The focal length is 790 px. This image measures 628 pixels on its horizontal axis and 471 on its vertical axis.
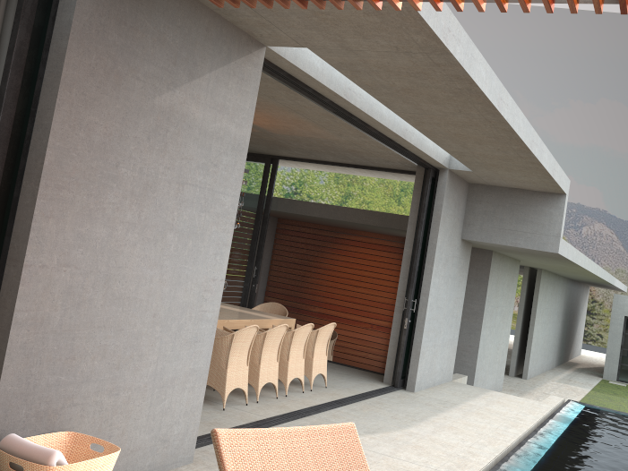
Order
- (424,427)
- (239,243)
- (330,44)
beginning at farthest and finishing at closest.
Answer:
1. (239,243)
2. (424,427)
3. (330,44)

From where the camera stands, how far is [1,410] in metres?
4.17

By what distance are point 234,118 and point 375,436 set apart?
12.9 feet

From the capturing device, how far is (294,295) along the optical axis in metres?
17.4

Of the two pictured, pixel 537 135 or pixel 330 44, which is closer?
pixel 330 44

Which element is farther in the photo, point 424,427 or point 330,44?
point 424,427

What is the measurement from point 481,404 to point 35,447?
8693 mm

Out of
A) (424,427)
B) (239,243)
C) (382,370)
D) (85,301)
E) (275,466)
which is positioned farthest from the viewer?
(382,370)

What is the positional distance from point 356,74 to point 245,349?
3216 mm

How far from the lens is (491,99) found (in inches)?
272

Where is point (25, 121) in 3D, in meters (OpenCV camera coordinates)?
(-1.60, -0.63, 4.28)

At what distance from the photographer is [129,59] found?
4.67 metres

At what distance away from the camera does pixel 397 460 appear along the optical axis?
7.44m

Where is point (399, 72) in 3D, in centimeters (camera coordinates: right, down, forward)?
(69, -132, 636)

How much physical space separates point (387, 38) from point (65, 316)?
112 inches

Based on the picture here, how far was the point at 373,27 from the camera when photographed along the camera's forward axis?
206 inches

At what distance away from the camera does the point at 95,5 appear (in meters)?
4.31

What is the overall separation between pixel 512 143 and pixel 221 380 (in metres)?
4.04

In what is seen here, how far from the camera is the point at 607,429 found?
38.3 ft

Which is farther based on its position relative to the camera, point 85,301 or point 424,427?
point 424,427

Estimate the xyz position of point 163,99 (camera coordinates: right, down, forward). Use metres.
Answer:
(-0.98, -0.88, 5.05)

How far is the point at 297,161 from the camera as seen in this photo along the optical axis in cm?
1410

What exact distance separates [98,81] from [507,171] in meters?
7.65
